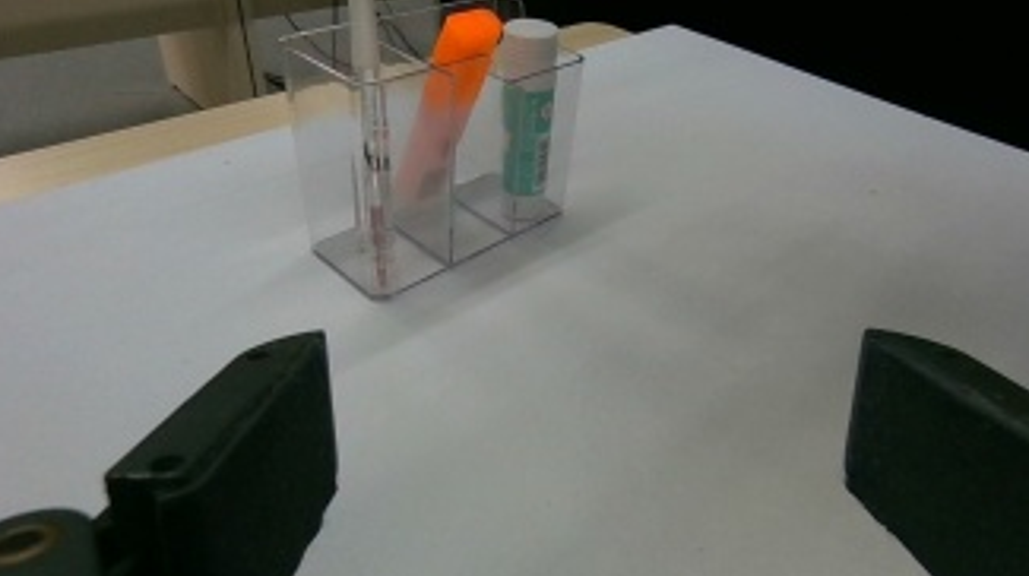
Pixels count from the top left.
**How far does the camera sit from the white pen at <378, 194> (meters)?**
0.275

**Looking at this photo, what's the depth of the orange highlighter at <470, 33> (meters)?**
0.278

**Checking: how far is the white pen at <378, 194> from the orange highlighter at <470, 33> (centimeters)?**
7.6

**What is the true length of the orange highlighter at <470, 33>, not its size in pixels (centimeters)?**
8.2

